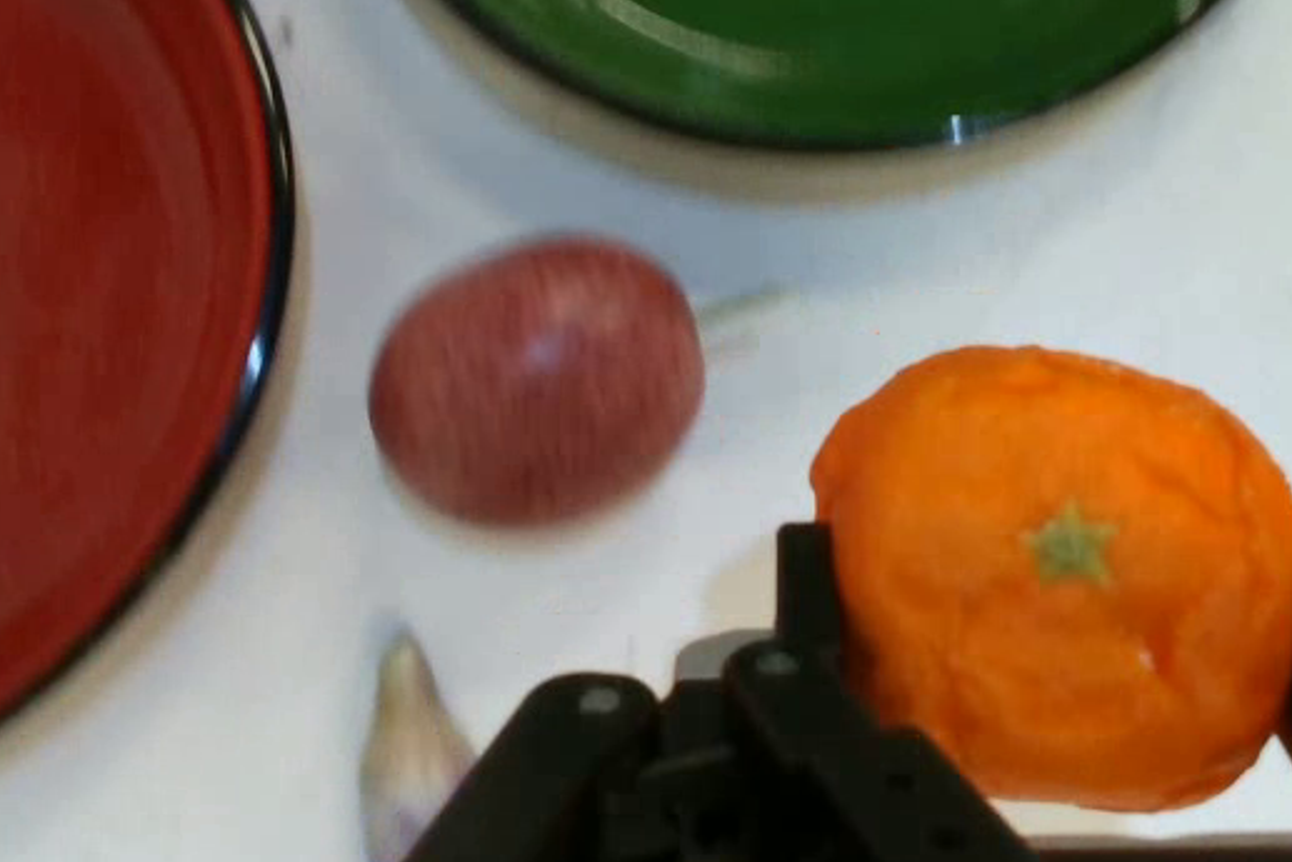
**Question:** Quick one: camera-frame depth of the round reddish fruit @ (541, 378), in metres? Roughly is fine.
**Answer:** ~0.28 metres

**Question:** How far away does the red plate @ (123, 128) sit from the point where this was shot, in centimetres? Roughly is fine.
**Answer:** ~34 centimetres

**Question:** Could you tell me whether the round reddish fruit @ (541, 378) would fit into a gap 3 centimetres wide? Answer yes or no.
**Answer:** No

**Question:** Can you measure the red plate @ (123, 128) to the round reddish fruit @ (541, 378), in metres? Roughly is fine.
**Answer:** ~0.13 metres

